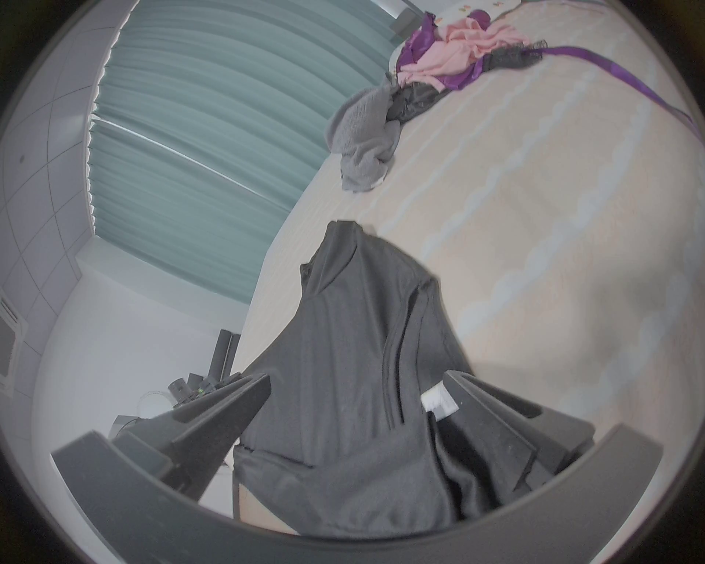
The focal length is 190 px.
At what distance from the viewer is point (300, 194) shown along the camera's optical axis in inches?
59.49

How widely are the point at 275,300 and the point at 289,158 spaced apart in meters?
1.286

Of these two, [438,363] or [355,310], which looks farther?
[355,310]

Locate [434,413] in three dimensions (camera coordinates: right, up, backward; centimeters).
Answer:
(5.3, -8.3, -10.1)

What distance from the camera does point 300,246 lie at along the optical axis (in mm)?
552

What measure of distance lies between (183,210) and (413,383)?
2.270 m

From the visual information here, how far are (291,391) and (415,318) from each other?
22.3 cm

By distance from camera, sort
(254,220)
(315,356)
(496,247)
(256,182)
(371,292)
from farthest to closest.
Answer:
(254,220), (256,182), (315,356), (371,292), (496,247)

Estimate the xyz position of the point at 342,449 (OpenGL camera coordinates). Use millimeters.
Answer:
(-8, -152, -138)

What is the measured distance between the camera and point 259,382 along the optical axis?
80 millimetres

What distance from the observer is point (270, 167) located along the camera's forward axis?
4.311ft

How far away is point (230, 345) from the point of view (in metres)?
2.032

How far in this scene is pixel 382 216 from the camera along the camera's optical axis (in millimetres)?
248

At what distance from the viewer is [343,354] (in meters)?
0.194

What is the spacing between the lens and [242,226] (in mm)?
1669

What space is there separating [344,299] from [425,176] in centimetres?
18.2

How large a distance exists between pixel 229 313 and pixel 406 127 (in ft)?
9.007

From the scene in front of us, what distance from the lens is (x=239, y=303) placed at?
2463 mm

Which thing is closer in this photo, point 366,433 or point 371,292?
point 366,433

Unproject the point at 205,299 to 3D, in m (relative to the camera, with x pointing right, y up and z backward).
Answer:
(-1.931, -0.225, -2.118)

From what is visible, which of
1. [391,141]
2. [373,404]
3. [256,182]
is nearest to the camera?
[373,404]

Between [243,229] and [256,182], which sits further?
[243,229]

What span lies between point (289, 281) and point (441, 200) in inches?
16.51
